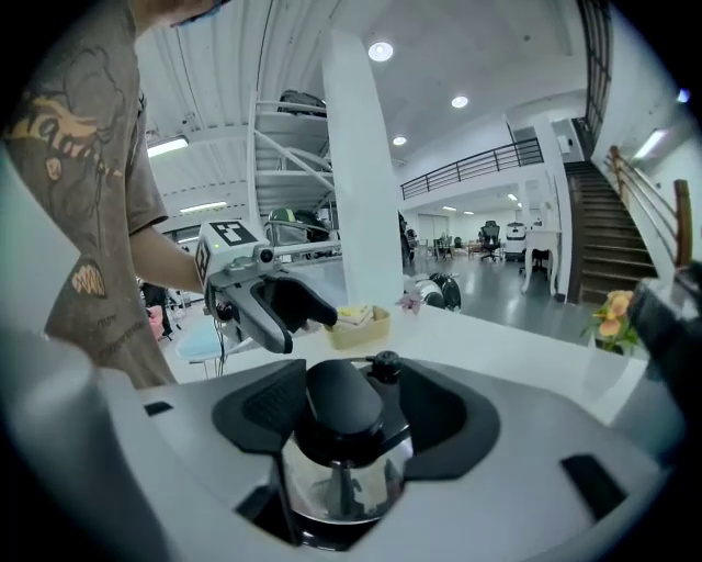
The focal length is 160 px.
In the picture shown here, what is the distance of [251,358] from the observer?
13.14 inches

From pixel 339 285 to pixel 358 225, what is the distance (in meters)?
0.420

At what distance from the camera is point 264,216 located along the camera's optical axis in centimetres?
157.2

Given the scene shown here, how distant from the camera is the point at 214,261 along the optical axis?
0.490 feet

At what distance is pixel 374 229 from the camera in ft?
2.585

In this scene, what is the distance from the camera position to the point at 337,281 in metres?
1.028

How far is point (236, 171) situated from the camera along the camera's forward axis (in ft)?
8.759

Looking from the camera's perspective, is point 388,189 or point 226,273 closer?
point 226,273

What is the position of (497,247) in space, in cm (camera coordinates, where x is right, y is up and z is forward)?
(415.0, 85.5, 373.2)

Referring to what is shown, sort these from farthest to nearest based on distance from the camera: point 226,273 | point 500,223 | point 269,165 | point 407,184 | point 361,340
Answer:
point 407,184
point 500,223
point 269,165
point 361,340
point 226,273

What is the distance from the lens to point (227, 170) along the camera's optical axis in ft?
8.294

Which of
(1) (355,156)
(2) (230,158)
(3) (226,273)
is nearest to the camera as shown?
(3) (226,273)

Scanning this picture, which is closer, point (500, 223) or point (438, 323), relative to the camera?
point (438, 323)

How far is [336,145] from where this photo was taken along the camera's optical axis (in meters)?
0.755

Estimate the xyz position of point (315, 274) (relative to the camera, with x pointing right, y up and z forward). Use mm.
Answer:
(-211, 17, 975)

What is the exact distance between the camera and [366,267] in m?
0.807

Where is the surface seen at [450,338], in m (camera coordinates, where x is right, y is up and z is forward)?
(0.228, -0.140, 0.333)

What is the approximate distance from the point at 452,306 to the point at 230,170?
4265 millimetres

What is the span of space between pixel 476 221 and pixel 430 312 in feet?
23.496

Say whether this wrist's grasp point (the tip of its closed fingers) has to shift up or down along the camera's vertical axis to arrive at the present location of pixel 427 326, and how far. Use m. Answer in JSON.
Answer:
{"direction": "down", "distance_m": 0.077}

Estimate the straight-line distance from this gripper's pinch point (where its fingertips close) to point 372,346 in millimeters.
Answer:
279

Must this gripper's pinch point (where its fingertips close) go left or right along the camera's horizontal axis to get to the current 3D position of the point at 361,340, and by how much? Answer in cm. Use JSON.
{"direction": "right", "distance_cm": 3.2}

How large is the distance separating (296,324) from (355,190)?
2.322ft

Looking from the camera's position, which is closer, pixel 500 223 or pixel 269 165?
pixel 269 165

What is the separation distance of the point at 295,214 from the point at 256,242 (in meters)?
0.797

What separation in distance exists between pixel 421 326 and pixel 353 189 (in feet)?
2.148

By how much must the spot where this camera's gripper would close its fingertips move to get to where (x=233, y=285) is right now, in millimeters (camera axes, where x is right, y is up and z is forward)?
(-118, 44, 48)
